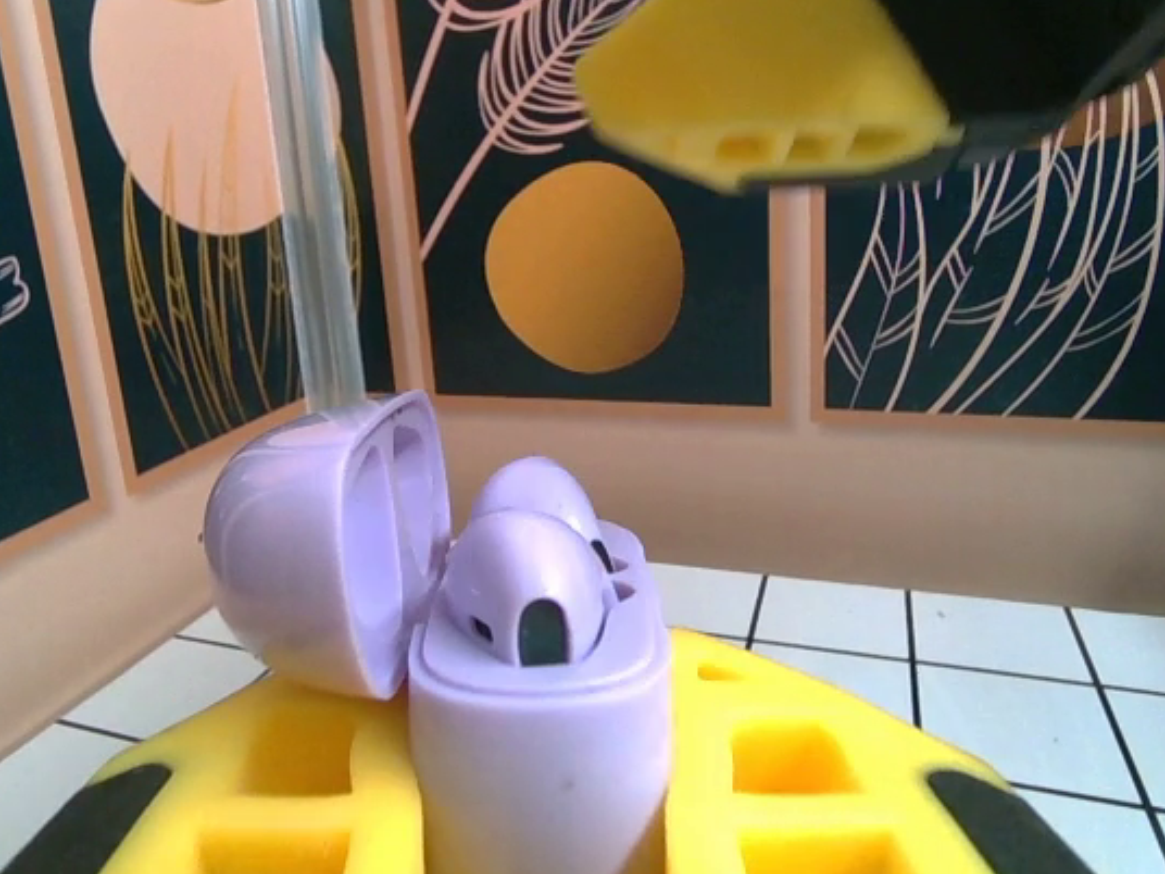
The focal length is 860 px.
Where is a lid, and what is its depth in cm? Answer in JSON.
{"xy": [327, 522], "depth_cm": 6.1}
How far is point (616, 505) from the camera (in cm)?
76.7
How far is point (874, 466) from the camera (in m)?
0.680
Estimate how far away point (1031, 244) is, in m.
0.606
